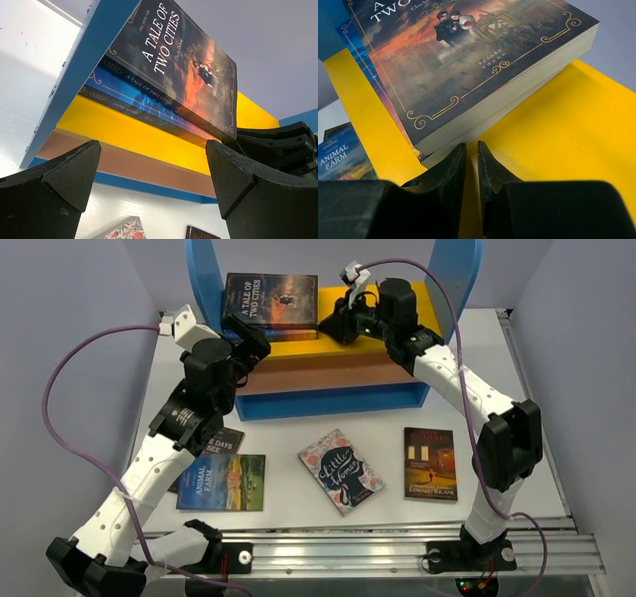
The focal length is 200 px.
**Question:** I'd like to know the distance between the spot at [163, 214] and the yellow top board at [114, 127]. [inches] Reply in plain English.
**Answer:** The yellow top board at [114, 127] lies at a distance from the spot at [163, 214] of about 15.7 inches.

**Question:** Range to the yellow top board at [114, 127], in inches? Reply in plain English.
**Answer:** From where the picture was taken, the yellow top board at [114, 127] is about 8.2 inches away.

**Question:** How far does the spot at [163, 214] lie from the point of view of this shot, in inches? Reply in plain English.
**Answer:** Measured from the camera, the spot at [163, 214] is 20.4 inches away.

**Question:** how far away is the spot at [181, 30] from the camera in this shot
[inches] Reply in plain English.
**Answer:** The spot at [181, 30] has a depth from the camera of 10.0 inches.

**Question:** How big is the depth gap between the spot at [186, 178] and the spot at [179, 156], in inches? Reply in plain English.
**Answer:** The additional distance from the camera to the spot at [186, 178], beyond the spot at [179, 156], is 6.7 inches.

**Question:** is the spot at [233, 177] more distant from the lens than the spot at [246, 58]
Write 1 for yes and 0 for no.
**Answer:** 0

